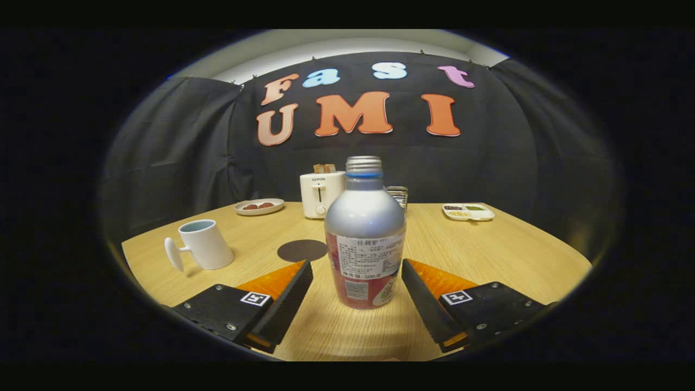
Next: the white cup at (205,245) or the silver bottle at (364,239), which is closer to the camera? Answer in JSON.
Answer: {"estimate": "silver bottle"}
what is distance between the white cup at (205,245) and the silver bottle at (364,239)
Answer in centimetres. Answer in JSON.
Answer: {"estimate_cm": 28.3}
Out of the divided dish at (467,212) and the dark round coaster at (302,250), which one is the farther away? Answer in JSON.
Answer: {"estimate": "divided dish"}
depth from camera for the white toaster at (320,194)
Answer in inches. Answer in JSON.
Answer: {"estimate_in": 21.3}
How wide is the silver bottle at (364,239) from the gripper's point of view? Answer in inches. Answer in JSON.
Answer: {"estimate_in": 2.7}
